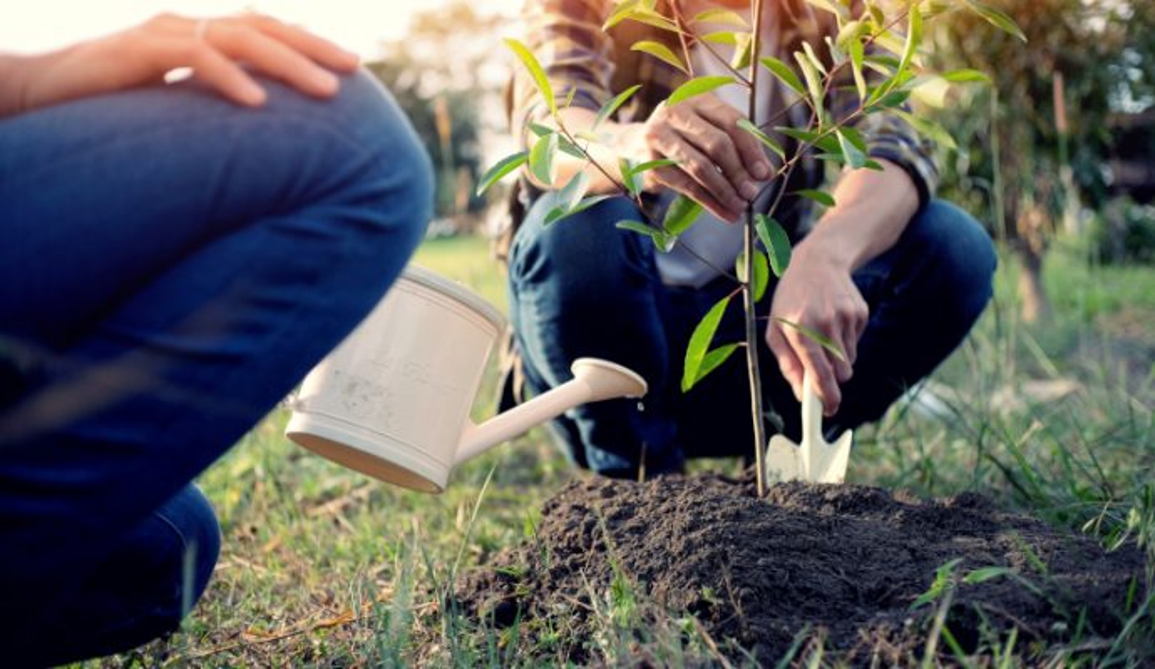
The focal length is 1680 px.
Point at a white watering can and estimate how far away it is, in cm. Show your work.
Location: (426, 387)
Opposite edges: (292, 403), (640, 377)
Size in pixels = √((640 − 292)² + (403 − 377)²) = 349 px
Actual size ≈ 35.3 cm
Distance from the camera = focal length × actual size / size in pixels = 1680 × 35.3 / 349 = 169.9 cm
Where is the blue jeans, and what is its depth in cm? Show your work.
Location: (660, 323)
Opposite edges: (519, 347), (981, 310)
Size in pixels = √((981 − 519)² + (347 − 310)²) = 463 px
Actual size ≈ 55.2 cm
Distance from the camera = focal length × actual size / size in pixels = 1680 × 55.2 / 463 = 200.3 cm
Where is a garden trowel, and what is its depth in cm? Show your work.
Location: (811, 447)
Opposite edges: (804, 480), (809, 372)
Size in pixels = √((809 − 804)² + (480 − 372)²) = 108 px
Actual size ≈ 11.4 cm
Distance from the camera = focal length × actual size / size in pixels = 1680 × 11.4 / 108 = 177.3 cm
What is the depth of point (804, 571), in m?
1.50
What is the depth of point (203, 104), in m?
1.28
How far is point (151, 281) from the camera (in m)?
1.30
